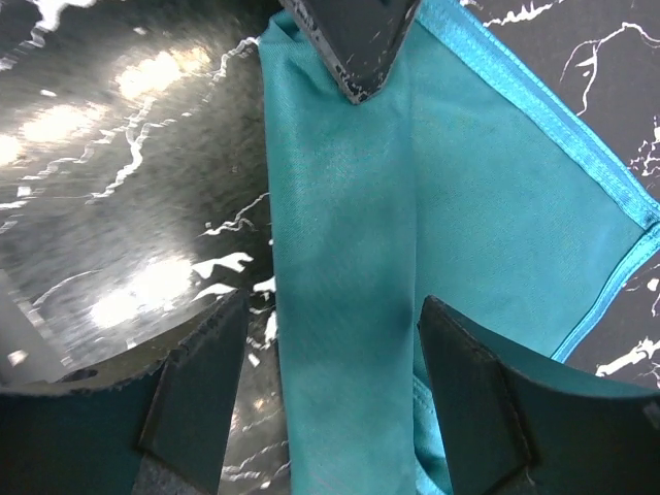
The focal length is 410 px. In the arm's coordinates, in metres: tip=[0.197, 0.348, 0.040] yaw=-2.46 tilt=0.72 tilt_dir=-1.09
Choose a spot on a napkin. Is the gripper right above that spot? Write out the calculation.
Napkin: pixel (340, 259)
Where the gripper would land: (327, 301)
Offset right in the picture: about 0.005 m
Offset up in the picture: about 0.015 m
Picture right, in the arm's axes = (cos(yaw), sin(yaw)) = (cos(-2.46), sin(-2.46)) = (-0.777, -0.630)
Picture up, in the arm's axes = (-sin(yaw), cos(yaw)) = (0.630, -0.777)
Move = offset right * picture right + offset up * picture up = 0.005 * (-0.777, -0.630) + 0.015 * (0.630, -0.777) = (0.006, -0.015) m
Target = tip + move = (0.197, 0.348) + (0.006, -0.015) = (0.203, 0.333) m
Distance to move = sqrt(0.006^2 + (-0.015)^2) = 0.016 m
Lined up (within 0.02 m)? 0.016 < 0.02, so yes
